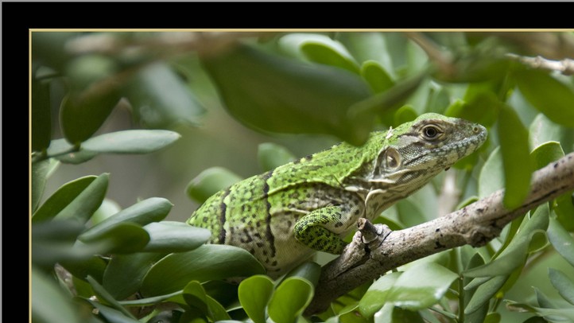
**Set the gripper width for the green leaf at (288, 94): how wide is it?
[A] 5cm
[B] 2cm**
B

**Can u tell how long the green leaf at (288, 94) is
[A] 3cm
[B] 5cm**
B

